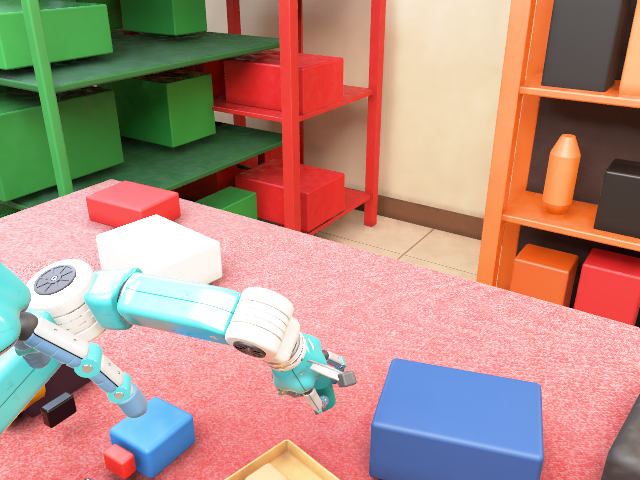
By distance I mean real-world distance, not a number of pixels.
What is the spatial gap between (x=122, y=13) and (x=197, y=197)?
3.412 ft

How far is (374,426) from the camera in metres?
0.89

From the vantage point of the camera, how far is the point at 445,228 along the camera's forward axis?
3.65 meters

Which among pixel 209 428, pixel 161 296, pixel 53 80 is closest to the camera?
pixel 161 296

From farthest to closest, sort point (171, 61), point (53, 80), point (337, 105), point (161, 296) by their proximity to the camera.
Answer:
point (337, 105), point (171, 61), point (53, 80), point (161, 296)

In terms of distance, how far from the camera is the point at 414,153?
363.1cm

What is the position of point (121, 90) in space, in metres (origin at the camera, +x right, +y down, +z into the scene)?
(-0.950, -0.716, 2.939)

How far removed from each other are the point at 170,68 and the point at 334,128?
5.406 ft

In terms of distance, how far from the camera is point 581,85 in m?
2.14

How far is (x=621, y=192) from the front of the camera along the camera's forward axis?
2.19 m

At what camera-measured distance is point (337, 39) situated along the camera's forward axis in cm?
364.1

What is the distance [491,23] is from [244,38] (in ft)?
4.11

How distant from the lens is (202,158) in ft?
9.33

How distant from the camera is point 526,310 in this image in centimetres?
136.7

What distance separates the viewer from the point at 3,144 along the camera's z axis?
221.0 centimetres

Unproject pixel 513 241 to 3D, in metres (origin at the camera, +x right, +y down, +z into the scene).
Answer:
(0.872, 0.007, 2.766)

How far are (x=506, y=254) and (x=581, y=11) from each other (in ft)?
3.68

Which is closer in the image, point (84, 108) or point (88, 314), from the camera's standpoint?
point (88, 314)

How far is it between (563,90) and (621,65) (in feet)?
1.09

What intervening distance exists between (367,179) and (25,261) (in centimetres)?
231.1

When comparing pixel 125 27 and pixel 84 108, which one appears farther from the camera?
pixel 125 27

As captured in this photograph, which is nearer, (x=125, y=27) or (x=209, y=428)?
(x=209, y=428)

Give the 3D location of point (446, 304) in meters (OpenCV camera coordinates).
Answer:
(0.287, 0.146, 1.390)
